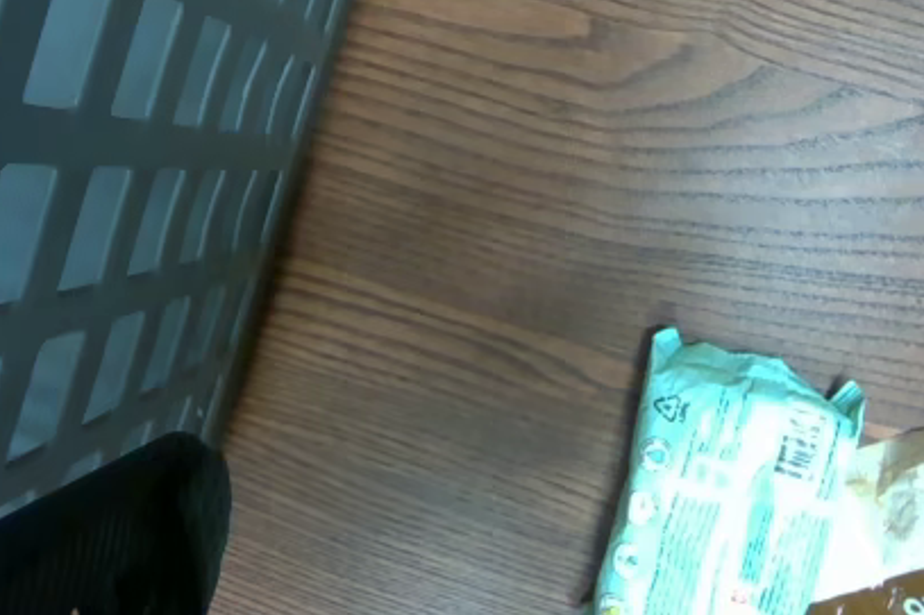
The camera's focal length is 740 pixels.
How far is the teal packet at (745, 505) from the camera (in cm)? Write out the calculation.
Actual size: about 7.2 cm
Endpoints: (630, 475), (830, 527)
Apparent size = sqrt((830 - 630)^2 + (527 - 475)^2) = 207 px
Distance from the camera = focal length * actual size / apparent size = 740 * 7.2 / 207 = 25.7 cm
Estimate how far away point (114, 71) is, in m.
0.144
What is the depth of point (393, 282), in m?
0.288
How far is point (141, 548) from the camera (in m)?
0.081
